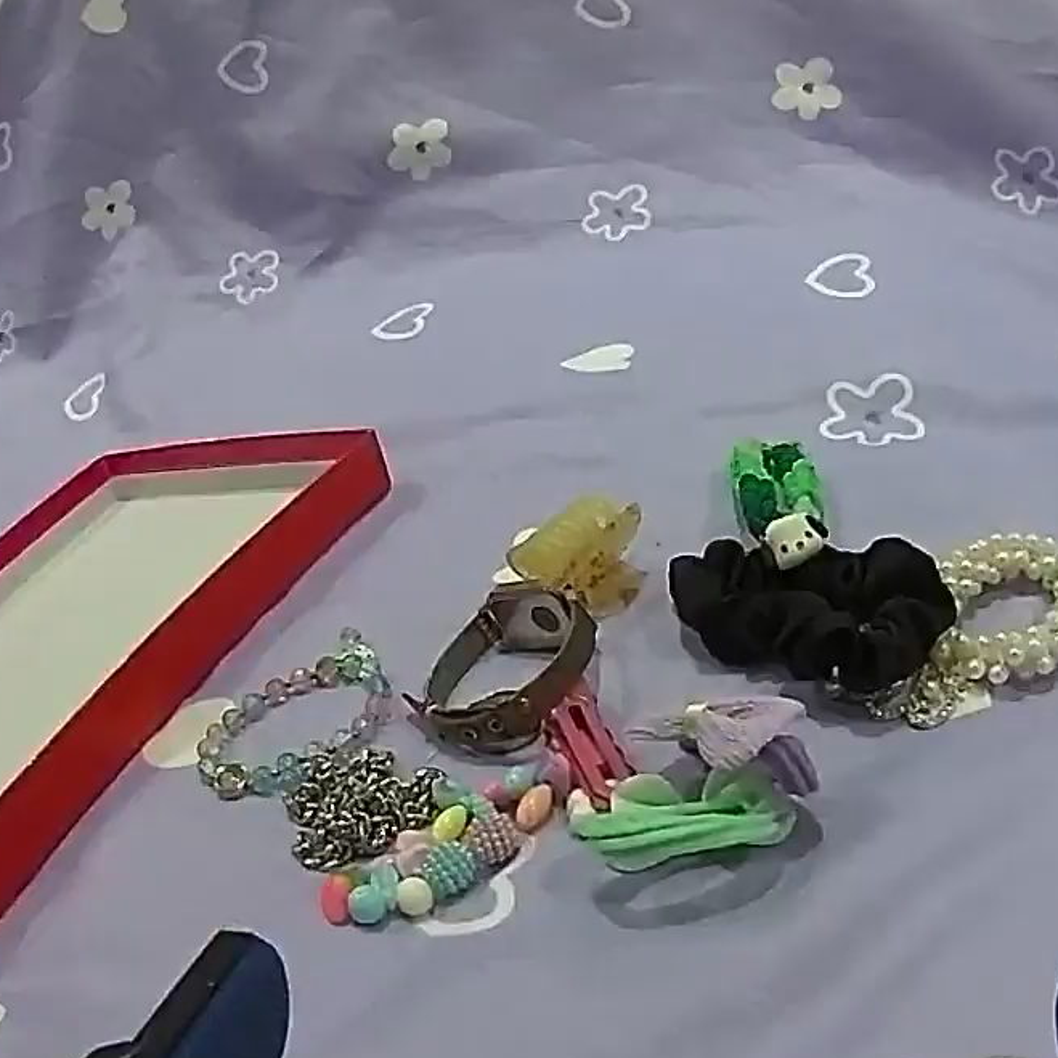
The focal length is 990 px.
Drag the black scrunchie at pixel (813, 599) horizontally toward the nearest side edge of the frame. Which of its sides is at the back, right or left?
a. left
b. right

a

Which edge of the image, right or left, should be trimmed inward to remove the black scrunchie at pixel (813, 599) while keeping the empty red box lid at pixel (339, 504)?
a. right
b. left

a

